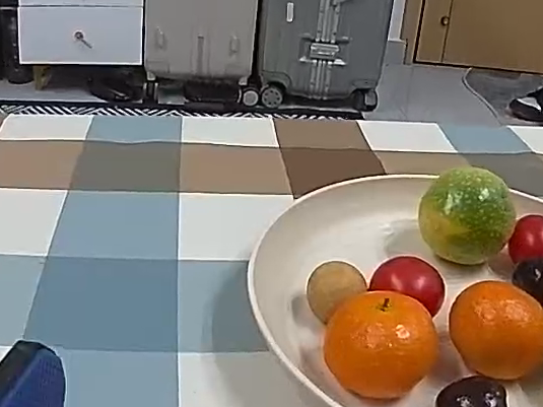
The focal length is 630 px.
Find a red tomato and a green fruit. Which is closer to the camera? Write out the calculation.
Red tomato: pixel (409, 275), depth: about 32.0 cm
Green fruit: pixel (466, 211), depth: about 36.1 cm
Comparison: 32.0 < 36.1
Answer: red tomato
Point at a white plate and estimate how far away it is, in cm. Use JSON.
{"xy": [364, 220], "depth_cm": 40.3}
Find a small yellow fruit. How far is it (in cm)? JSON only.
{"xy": [336, 280], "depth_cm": 31.9}
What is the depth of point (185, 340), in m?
0.307
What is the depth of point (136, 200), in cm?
41.7
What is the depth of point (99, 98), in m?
2.047
